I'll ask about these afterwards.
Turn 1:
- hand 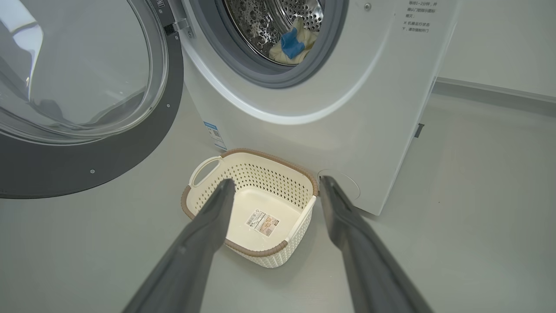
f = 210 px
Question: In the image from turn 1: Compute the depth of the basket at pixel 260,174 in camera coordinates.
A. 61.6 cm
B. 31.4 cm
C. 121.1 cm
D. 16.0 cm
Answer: A

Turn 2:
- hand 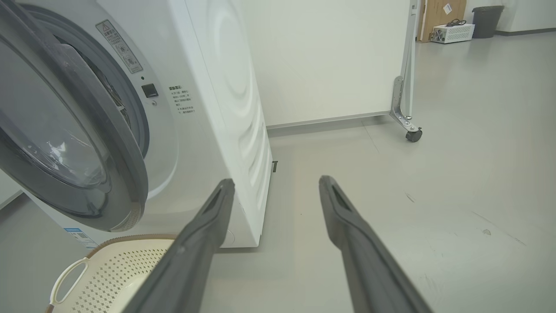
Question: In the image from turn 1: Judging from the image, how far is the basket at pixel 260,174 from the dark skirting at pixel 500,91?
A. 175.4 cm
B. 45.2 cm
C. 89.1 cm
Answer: C

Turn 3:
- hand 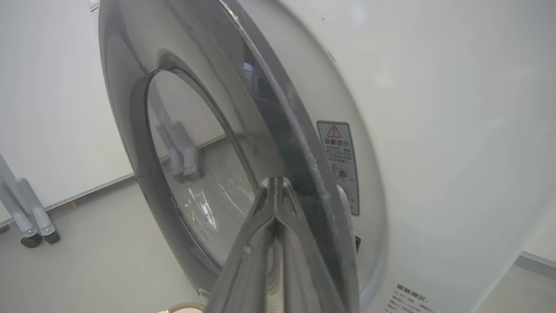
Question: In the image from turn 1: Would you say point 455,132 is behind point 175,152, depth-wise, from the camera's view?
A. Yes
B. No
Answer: B

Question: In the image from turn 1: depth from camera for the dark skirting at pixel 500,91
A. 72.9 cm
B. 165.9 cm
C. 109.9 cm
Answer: A

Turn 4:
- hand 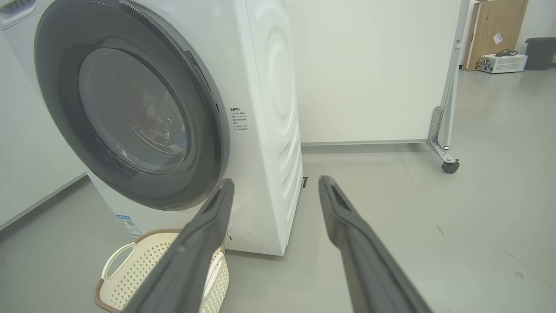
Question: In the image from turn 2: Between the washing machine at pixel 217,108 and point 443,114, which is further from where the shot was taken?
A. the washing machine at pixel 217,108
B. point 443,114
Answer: B

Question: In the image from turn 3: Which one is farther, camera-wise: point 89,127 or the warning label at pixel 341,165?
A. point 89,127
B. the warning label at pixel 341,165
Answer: A

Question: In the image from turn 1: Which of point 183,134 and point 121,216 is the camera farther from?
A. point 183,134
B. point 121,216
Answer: A

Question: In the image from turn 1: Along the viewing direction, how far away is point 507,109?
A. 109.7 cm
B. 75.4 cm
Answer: B

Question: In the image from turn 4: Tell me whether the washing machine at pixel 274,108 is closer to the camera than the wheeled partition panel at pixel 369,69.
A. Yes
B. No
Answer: A

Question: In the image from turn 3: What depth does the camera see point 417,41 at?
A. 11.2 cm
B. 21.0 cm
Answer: A

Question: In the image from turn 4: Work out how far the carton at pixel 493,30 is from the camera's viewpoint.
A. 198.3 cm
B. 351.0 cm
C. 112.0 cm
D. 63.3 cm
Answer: A

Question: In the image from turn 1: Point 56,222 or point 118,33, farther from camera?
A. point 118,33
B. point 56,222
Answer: B

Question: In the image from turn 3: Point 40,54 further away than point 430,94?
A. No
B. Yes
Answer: B

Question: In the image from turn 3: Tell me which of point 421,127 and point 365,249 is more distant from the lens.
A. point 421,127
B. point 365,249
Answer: B

